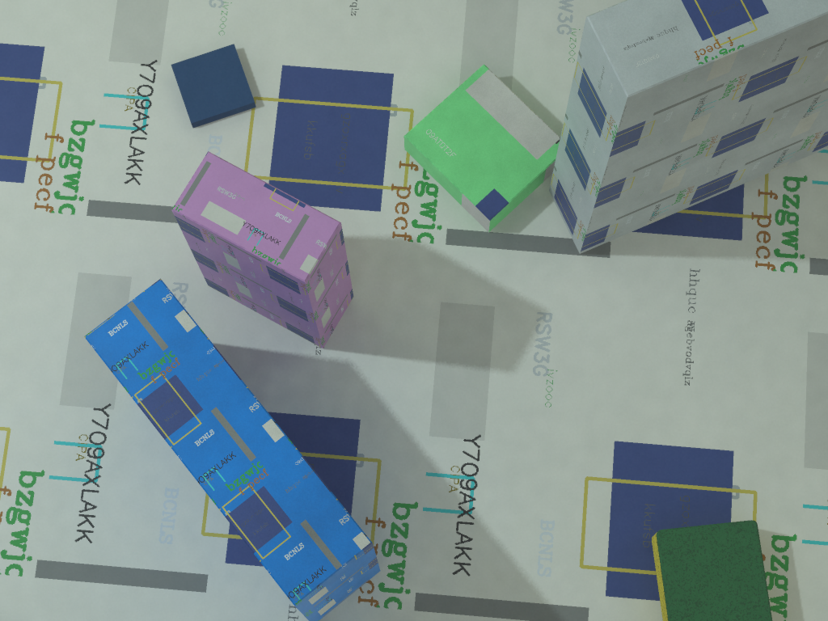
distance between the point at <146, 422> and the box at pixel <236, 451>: 18 cm
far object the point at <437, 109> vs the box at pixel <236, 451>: The point at <437, 109>
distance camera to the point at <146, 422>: 113 cm
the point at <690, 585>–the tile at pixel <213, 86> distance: 47 cm
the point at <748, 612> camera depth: 106 cm
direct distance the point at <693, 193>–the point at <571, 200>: 9 cm
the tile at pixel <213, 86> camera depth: 118 cm
